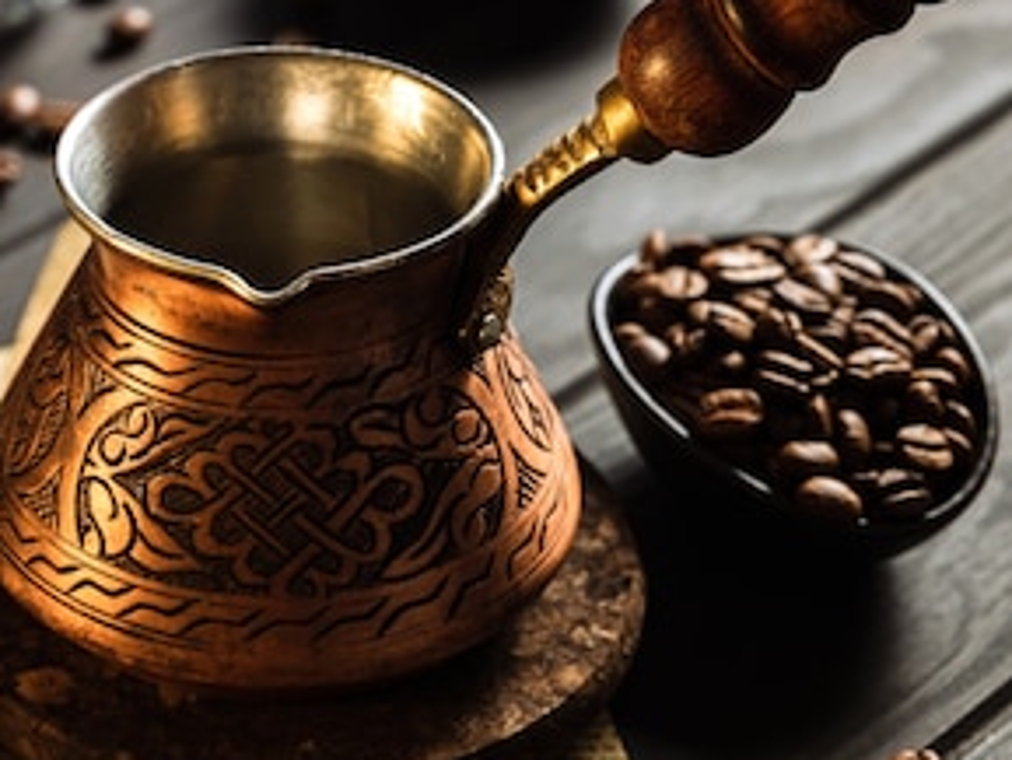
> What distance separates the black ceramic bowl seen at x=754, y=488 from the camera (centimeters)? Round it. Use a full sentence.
The depth of the black ceramic bowl seen at x=754, y=488 is 62 centimeters.
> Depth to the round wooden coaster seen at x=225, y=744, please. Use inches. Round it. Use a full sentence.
The round wooden coaster seen at x=225, y=744 has a depth from the camera of 23 inches.
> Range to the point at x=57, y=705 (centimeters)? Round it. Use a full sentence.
In camera coordinates, the point at x=57, y=705 has a depth of 59 centimeters.
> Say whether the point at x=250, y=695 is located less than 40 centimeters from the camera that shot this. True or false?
False.
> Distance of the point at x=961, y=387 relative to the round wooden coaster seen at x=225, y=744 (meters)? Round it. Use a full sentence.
The distance from the round wooden coaster seen at x=225, y=744 to the point at x=961, y=387 is 0.13 meters.
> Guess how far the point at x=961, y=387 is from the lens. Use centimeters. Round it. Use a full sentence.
From the lens, the point at x=961, y=387 is about 63 centimeters away.
